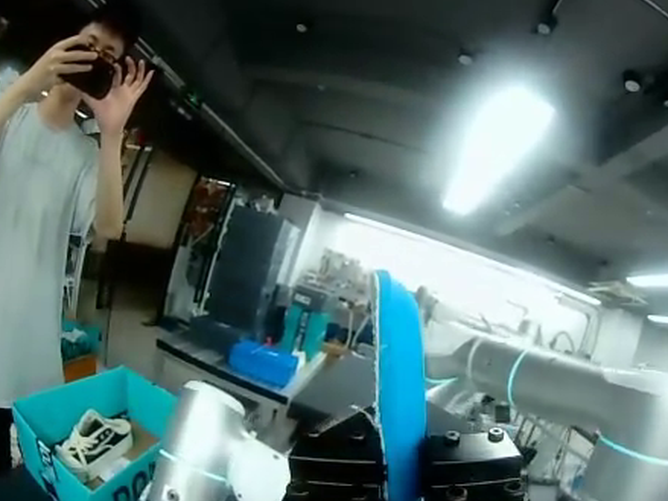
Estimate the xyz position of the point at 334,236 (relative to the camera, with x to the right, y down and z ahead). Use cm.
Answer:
(-0.3, -21.4, 504.0)

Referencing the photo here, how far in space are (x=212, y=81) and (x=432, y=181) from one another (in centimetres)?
293.1

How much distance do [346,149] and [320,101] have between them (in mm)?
960

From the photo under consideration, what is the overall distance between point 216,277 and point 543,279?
4.48m

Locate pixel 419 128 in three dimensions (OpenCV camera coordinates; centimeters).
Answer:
(80.2, -125.7, 301.9)

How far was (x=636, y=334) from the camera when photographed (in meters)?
3.60

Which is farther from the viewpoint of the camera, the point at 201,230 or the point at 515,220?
the point at 201,230

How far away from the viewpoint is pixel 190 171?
4.38m

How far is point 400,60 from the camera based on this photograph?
7.436 ft

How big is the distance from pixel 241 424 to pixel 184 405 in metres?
0.08

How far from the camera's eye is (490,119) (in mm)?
1836

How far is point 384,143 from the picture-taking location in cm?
360.5

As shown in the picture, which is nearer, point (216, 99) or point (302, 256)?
point (216, 99)

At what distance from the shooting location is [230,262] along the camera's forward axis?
2.01 m

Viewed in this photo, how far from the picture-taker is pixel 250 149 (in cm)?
420.7

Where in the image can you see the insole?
(397, 448)

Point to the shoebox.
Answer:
(60, 486)

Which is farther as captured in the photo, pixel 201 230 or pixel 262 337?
pixel 201 230

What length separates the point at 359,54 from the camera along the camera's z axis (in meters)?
2.39
